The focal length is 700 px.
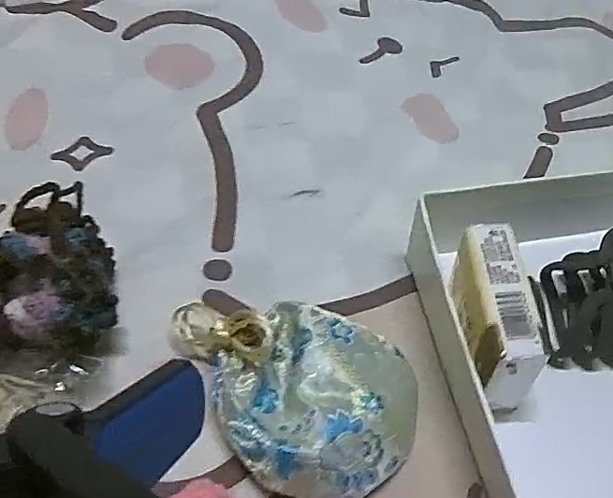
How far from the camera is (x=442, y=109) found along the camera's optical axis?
17.58 inches

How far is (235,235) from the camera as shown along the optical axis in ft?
1.223

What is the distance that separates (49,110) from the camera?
41.2cm

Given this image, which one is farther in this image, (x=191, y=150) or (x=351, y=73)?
(x=351, y=73)

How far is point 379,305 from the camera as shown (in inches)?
14.11

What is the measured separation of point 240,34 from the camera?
46.6 centimetres

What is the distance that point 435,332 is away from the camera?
335 mm

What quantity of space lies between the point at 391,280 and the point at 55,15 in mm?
299

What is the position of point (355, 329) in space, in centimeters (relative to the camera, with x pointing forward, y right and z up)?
(32.3, 2.2, -3.8)

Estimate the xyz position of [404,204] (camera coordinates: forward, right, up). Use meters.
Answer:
(0.397, 0.056, 0.025)

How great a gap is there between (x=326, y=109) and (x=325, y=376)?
19.8 cm

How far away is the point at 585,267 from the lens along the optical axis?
0.329 m

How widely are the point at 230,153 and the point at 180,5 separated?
144mm

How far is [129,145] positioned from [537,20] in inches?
12.95

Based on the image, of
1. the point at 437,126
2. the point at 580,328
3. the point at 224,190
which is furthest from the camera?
the point at 437,126

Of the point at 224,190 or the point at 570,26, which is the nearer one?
the point at 224,190

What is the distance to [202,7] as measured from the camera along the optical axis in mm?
478

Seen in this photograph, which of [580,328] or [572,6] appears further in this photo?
[572,6]

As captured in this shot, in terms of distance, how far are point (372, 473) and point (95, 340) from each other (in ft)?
0.441

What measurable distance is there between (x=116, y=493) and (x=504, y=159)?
0.384 meters

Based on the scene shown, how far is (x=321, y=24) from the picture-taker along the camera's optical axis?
483mm

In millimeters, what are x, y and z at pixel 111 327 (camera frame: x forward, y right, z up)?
(311, -90, -36)

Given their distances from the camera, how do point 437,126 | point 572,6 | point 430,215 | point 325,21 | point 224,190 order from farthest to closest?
point 572,6
point 325,21
point 437,126
point 224,190
point 430,215
